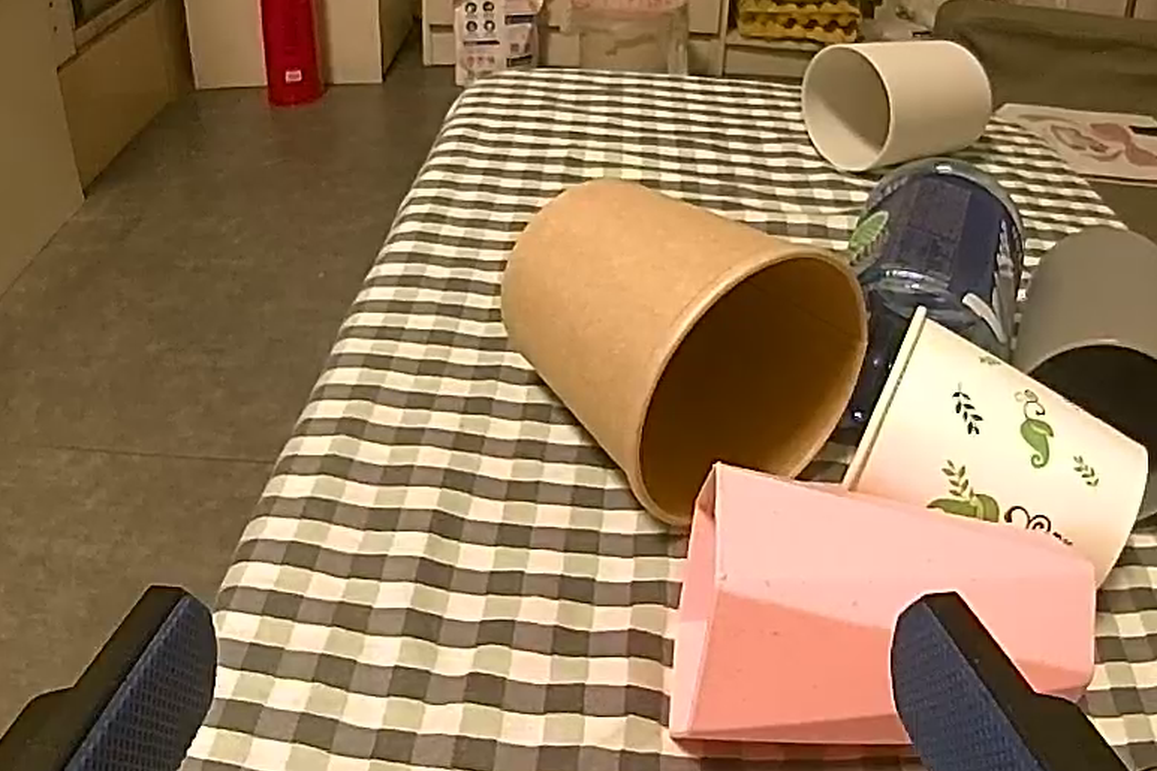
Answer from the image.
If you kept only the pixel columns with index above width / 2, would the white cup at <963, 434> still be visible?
Yes.

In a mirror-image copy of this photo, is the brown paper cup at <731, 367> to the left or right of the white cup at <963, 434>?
Right.

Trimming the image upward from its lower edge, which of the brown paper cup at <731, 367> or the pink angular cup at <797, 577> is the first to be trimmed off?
The pink angular cup.

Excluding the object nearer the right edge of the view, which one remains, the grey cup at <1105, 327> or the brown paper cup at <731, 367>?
The brown paper cup.

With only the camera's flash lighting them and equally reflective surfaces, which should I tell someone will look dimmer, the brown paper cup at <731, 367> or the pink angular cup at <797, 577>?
The brown paper cup.

